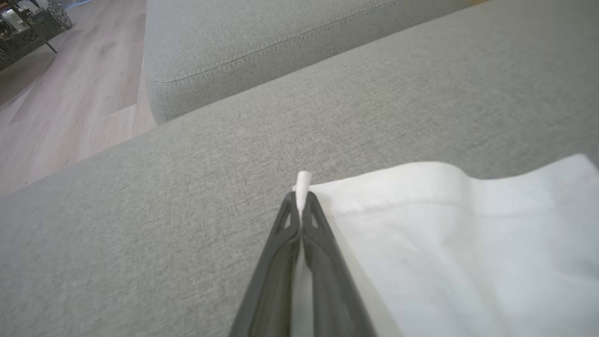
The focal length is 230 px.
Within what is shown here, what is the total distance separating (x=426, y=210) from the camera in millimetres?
82

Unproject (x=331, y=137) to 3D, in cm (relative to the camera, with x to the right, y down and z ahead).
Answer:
(1.8, -2.3, 12.7)

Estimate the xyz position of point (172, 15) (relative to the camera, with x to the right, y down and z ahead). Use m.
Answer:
(-0.205, -0.265, 0.361)

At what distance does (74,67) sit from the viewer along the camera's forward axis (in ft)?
4.085

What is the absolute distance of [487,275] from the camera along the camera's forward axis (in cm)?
7.0

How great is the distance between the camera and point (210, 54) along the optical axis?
29.3 centimetres

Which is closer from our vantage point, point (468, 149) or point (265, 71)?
point (468, 149)

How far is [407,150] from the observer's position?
0.111m

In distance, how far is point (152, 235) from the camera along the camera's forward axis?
0.113m

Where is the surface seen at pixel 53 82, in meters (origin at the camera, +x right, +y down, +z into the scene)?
(-1.367, -0.535, 1.191)

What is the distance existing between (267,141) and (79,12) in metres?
3.212

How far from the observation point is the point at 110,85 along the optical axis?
1024 mm

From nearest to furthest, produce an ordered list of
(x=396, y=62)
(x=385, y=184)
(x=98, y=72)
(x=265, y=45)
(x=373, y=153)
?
(x=385, y=184), (x=373, y=153), (x=396, y=62), (x=265, y=45), (x=98, y=72)

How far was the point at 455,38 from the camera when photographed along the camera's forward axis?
164 millimetres

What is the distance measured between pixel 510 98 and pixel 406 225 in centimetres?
10.2

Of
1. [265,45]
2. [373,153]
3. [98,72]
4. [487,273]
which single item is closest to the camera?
[487,273]

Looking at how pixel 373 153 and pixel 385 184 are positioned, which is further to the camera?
pixel 373 153

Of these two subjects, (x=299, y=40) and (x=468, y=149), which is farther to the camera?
(x=299, y=40)

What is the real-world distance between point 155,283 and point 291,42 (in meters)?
0.308

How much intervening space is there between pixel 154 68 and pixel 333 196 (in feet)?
1.125

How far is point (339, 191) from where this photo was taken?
0.329ft

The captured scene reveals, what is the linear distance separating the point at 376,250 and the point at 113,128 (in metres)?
1.049
